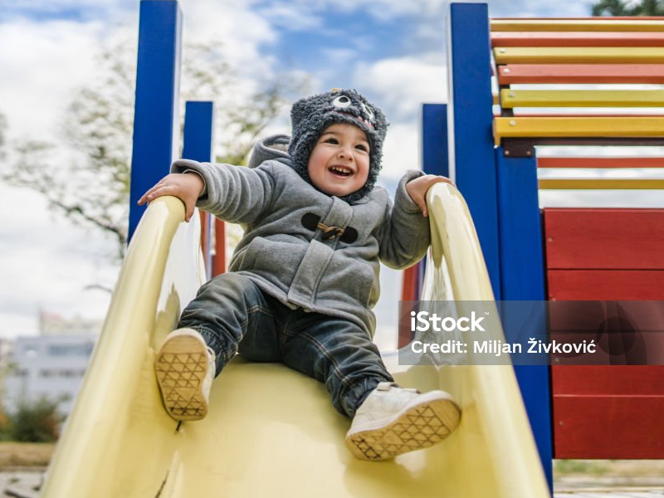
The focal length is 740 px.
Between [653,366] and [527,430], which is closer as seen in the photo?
[527,430]

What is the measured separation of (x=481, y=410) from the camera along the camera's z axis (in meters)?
1.32

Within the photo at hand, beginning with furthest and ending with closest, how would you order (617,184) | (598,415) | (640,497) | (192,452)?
(617,184) > (640,497) > (598,415) > (192,452)

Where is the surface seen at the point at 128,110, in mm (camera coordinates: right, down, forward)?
(-1916, -1299, 6877)

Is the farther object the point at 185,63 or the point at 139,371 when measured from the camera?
the point at 185,63

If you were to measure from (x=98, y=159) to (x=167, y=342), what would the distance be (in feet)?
18.8

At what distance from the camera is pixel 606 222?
2.10 metres

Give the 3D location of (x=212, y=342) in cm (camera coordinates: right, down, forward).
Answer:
(-26, 20, 162)

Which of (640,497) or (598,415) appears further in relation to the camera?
(640,497)

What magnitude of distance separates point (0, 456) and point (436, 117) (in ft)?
22.5

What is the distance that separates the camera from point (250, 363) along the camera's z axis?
6.30ft

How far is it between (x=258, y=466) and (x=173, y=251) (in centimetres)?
55

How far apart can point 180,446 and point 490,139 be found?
1.26 metres

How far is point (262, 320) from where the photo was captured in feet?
6.13

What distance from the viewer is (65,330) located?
1203 cm

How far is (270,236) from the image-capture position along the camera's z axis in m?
2.02

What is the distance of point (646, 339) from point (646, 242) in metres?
0.27

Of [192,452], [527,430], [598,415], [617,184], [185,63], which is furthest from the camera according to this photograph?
[185,63]

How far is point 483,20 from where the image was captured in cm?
232

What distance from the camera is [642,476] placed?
8.03 meters

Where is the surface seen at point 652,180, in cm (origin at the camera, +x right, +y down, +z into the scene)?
(160, -34, 372)

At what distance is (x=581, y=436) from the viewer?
1.97 metres

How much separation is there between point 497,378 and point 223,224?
250cm
